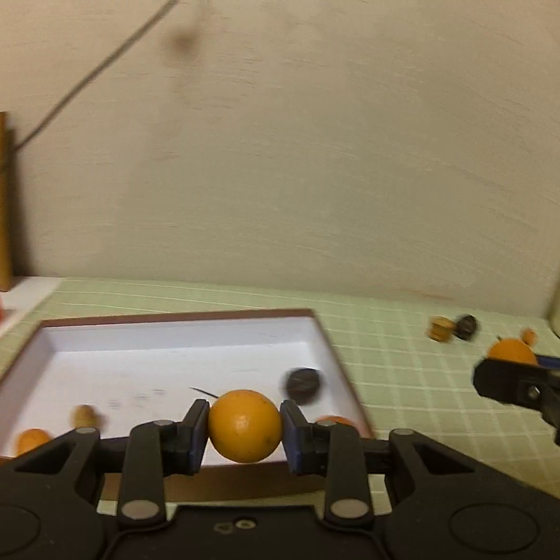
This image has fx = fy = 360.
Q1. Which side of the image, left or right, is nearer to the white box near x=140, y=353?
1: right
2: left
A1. 2

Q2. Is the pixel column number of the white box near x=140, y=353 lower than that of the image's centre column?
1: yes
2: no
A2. 1

